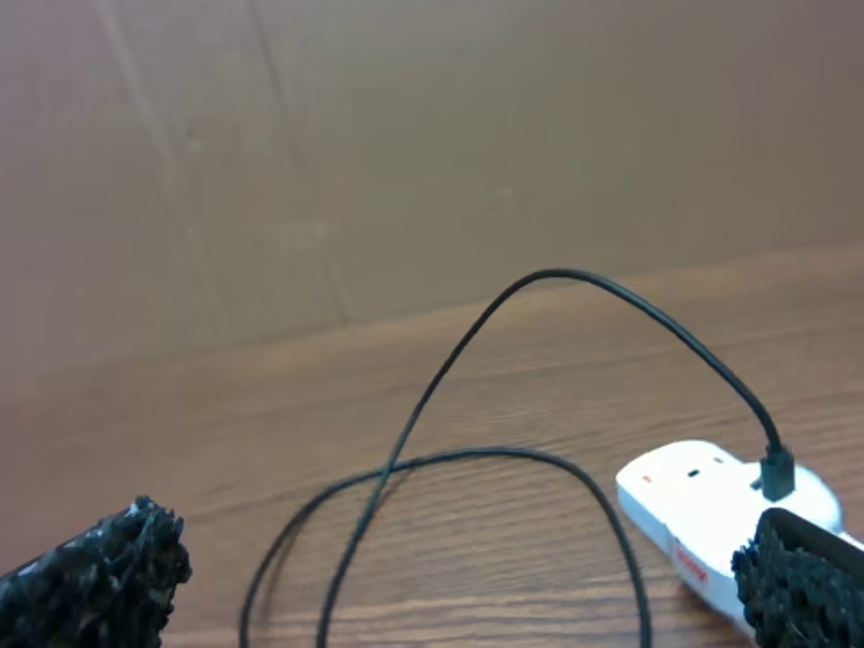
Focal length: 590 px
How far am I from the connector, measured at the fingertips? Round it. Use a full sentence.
The distance separating the connector from the fingertips is 19 cm.
